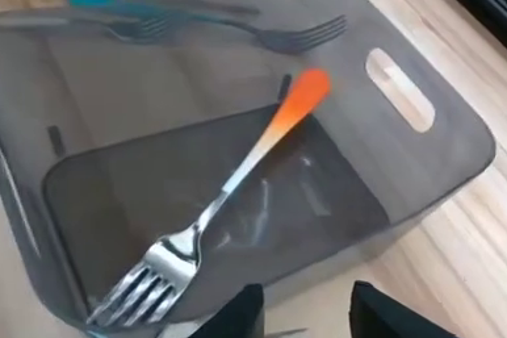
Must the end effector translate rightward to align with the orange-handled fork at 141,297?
No.
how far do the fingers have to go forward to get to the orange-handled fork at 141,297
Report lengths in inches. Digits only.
3
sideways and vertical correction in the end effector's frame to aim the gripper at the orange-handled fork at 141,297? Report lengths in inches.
3 left, 2 down
